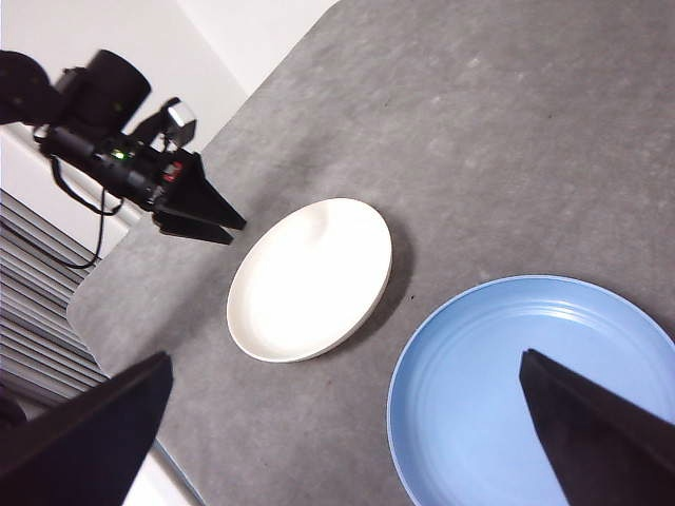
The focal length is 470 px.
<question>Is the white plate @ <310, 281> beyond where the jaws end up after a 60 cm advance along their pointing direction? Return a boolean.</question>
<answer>false</answer>
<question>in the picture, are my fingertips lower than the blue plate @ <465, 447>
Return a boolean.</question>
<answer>false</answer>
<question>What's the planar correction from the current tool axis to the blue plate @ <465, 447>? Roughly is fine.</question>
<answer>right: 9 cm and down: 18 cm</answer>
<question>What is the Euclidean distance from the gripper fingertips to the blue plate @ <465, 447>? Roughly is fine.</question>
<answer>26 cm</answer>
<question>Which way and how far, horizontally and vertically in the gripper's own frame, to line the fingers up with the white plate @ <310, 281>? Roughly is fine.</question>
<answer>left: 4 cm and down: 14 cm</answer>
